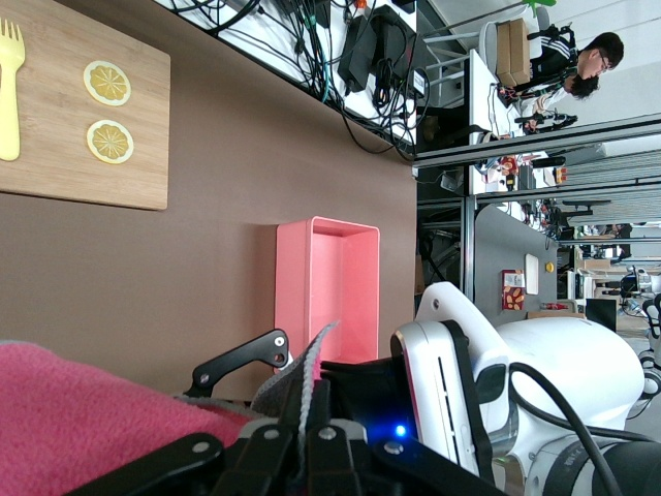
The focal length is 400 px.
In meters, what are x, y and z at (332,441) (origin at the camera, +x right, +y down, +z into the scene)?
(0.000, 0.053, 0.112)

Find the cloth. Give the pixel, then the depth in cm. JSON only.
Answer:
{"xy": [84, 412], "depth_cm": 14.4}

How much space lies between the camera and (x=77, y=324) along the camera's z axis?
0.526 m

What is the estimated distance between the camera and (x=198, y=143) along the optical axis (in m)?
0.681

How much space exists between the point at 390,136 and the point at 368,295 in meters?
0.516

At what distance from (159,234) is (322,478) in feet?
1.969

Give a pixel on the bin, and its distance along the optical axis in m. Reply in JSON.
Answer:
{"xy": [326, 280], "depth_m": 0.961}

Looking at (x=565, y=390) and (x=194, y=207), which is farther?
(x=194, y=207)

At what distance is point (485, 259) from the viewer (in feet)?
6.678

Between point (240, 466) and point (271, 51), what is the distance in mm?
873

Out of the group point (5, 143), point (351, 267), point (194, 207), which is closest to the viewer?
point (5, 143)

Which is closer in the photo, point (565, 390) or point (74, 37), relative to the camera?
point (565, 390)

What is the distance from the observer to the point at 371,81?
3.722 ft

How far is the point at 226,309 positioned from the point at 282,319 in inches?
4.97

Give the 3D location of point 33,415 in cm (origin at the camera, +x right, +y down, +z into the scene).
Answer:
(-10.6, 5.7, 14.0)

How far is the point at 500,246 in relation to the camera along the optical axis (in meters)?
2.247

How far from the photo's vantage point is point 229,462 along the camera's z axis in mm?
109

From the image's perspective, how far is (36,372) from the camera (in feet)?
0.521

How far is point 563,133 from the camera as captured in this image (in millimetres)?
1039
